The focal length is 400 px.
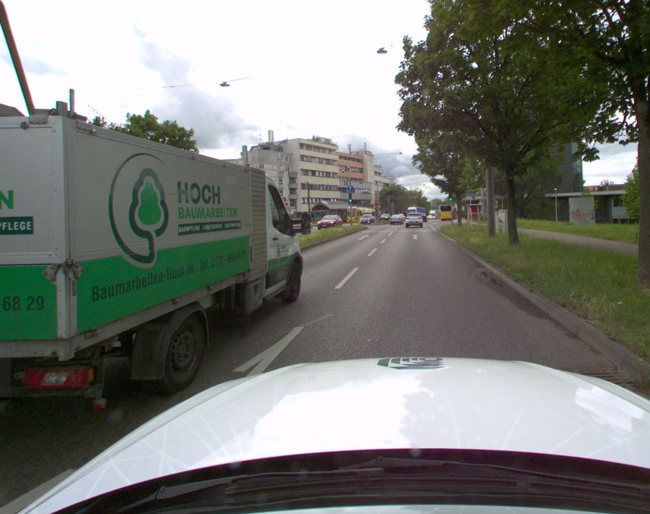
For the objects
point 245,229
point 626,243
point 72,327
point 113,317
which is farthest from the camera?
point 626,243

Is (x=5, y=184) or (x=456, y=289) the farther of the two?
(x=456, y=289)

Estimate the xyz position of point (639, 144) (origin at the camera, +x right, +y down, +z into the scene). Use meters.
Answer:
(5.00, -1.72, 5.35)

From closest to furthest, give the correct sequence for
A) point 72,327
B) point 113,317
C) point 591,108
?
1. point 72,327
2. point 113,317
3. point 591,108

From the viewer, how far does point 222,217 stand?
433 cm

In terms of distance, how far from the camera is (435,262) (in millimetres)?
11432

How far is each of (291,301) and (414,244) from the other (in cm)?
1209

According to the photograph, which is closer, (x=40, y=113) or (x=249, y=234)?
(x=40, y=113)

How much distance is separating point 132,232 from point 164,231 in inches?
13.8

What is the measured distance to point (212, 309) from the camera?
4732 mm

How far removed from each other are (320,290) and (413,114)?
5.94m

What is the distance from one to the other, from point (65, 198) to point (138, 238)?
62cm

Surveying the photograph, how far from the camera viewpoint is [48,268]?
2.41 metres

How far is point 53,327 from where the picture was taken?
8.25ft

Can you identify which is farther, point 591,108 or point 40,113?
point 591,108

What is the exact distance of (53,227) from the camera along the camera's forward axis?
2.46 metres

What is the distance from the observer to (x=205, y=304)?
4.81 meters

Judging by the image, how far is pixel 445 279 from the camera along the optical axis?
8598mm

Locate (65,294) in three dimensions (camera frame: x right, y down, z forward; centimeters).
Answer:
(-137, 18, 256)

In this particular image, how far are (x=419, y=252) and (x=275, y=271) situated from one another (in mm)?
9116

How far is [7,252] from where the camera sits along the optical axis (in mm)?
2289

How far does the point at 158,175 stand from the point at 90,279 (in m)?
0.98

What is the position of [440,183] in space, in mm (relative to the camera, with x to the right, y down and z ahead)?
(8755, -5391, 28543)
